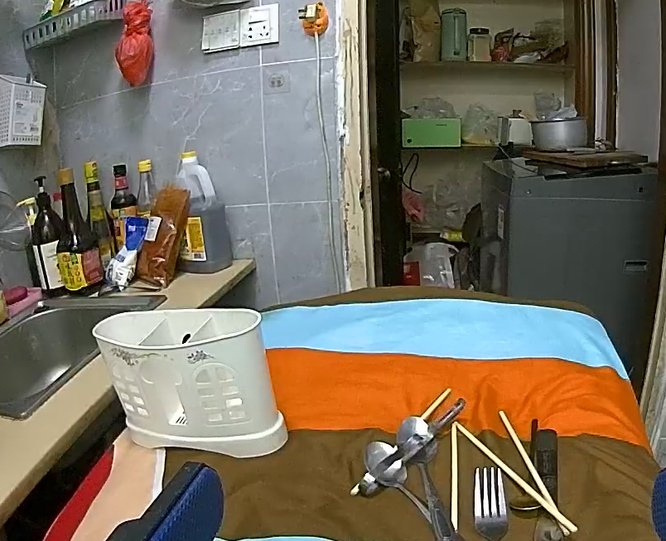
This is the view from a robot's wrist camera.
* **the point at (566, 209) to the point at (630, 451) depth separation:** 88.4 cm
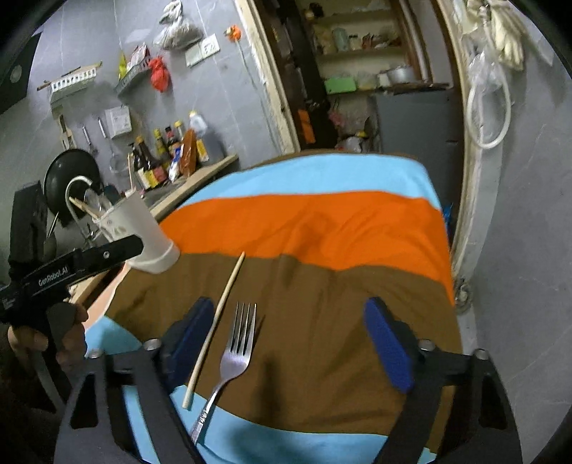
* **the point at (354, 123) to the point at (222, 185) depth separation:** 113.9 cm
